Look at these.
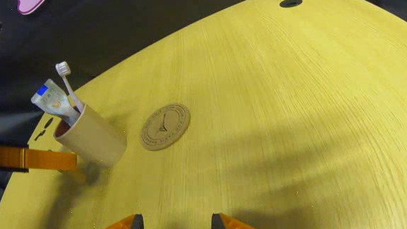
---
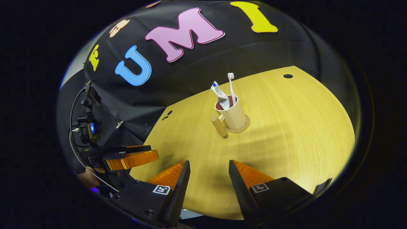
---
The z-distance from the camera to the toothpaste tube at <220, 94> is 28.6 cm.
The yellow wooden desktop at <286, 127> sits 21.8 cm from the camera.
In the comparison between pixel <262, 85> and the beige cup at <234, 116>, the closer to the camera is the beige cup at <234, 116>.
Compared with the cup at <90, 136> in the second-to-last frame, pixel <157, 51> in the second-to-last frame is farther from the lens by 25.9 cm.
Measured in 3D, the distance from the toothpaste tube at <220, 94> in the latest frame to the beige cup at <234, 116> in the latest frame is 8.3 cm.
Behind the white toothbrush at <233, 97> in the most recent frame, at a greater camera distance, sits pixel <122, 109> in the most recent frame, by 50.7 cm.
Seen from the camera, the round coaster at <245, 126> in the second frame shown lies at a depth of 30.7 cm.
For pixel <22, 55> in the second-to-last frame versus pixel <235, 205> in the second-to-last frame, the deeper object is pixel <22, 55> in the second-to-last frame.
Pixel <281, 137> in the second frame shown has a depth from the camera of 21.0 cm.
